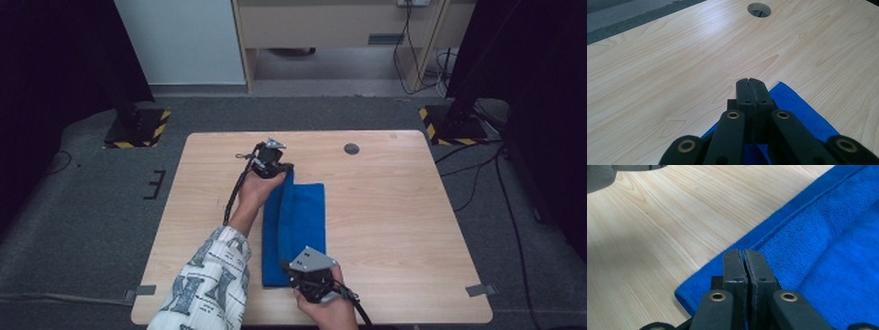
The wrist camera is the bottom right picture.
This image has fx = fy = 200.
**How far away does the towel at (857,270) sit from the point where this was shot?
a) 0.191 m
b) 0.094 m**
a

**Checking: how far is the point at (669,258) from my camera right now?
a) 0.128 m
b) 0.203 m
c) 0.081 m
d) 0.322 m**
b

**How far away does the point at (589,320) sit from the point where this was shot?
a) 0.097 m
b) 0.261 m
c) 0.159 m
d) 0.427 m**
c

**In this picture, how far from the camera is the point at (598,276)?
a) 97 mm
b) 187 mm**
b

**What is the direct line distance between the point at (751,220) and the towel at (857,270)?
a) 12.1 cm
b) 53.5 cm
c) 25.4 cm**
a

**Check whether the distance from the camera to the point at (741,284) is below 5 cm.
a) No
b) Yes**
a

